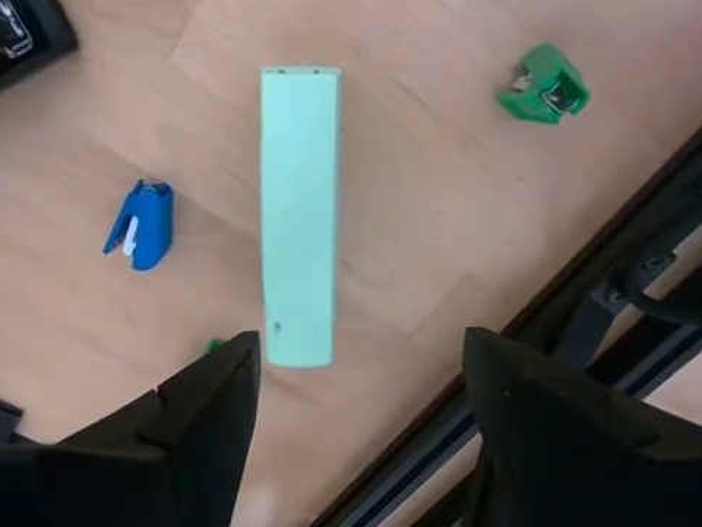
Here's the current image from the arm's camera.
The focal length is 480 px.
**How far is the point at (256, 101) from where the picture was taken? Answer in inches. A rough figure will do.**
About 8 inches.

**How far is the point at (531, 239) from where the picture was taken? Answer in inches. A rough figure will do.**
About 9 inches.

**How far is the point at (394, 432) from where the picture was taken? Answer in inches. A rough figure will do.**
About 11 inches.

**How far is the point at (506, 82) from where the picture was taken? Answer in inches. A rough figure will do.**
About 8 inches.

